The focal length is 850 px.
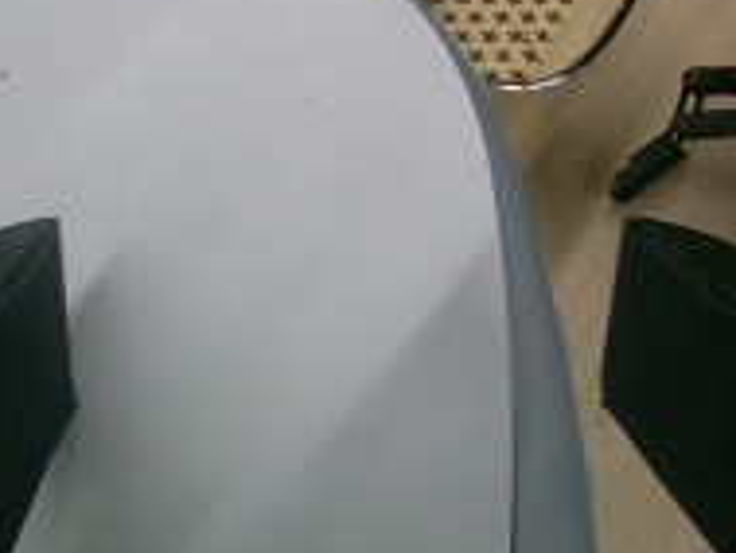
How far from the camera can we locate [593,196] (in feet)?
1.475

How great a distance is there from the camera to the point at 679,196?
1.495 ft

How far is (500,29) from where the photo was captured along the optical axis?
355 mm

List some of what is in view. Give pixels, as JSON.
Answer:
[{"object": "white lid", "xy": [17, 146]}]

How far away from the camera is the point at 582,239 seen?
0.438 m

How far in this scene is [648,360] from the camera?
100 mm

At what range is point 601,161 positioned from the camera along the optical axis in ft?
1.510

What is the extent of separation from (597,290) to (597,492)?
3.80 inches

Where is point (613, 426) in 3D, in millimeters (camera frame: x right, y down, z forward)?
(106, 66, 395)

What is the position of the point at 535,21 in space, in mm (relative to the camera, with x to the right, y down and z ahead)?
(70, -108, 363)

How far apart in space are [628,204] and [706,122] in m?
0.057

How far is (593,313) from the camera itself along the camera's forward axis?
1.377 ft

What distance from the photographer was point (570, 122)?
46.9cm
